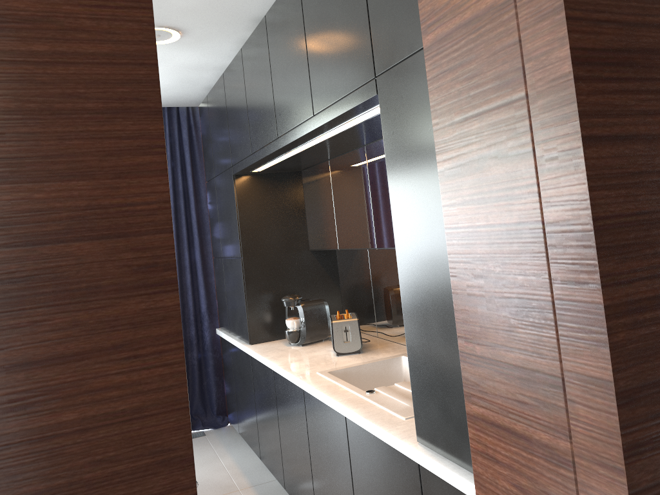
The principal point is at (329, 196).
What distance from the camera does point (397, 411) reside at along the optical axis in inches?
81.6

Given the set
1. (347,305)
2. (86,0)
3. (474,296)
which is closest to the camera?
(86,0)

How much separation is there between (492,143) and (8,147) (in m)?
0.85

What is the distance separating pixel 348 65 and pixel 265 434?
8.03 ft

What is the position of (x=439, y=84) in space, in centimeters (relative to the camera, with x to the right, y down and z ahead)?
(25, -25, 128)

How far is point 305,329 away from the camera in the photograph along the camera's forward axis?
343cm

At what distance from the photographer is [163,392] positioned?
645 millimetres

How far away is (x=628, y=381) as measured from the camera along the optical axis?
3.01 ft

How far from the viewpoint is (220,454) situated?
389cm

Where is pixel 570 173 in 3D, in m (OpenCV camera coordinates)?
(0.40, -0.04, 0.95)

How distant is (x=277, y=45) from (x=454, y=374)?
1770 millimetres

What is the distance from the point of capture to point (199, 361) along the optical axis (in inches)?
178

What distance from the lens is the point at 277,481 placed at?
3.36 metres

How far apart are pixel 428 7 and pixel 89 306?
1.00m

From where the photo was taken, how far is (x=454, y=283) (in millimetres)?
1285

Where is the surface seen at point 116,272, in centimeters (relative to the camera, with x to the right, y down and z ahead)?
(-24, 8, 64)

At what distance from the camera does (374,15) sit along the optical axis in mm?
1816

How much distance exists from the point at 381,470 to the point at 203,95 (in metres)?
3.08

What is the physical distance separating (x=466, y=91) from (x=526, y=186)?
0.85 ft

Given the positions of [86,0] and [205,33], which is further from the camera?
[205,33]

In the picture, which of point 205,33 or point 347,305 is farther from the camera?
point 347,305

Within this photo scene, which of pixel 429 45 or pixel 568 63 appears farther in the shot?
pixel 429 45

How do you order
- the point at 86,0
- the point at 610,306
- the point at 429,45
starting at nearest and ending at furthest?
the point at 86,0 → the point at 610,306 → the point at 429,45
